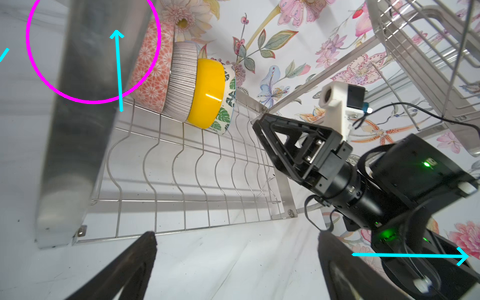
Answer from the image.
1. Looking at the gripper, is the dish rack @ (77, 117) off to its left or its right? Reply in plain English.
With respect to the fingers, the dish rack @ (77, 117) is located on the left.
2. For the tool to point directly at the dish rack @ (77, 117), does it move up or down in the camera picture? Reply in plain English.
Aiming the end effector at the dish rack @ (77, 117) requires, in the camera image, a move up.
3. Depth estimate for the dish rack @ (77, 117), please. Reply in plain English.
The distance between the camera and the dish rack @ (77, 117) comes out to 67mm.
